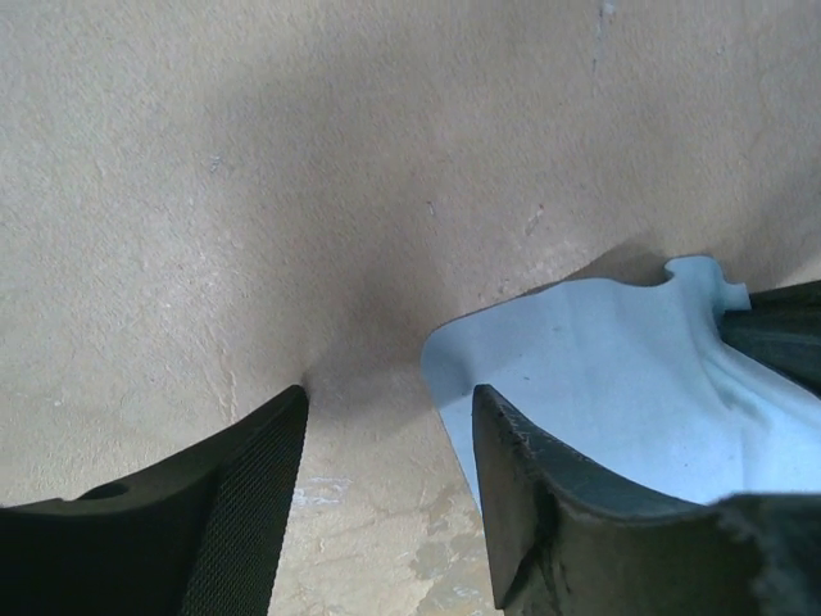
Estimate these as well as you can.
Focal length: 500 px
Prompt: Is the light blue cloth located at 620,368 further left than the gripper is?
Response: no

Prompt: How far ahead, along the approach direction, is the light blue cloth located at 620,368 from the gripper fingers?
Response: Looks like 13 millimeters.

